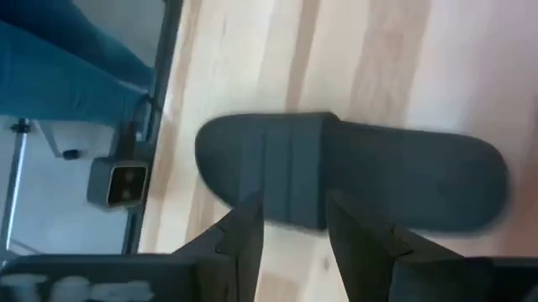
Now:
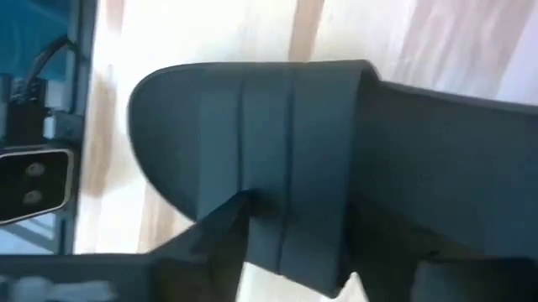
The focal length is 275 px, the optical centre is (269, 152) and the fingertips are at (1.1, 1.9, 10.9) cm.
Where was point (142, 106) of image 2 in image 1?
[205, 138]
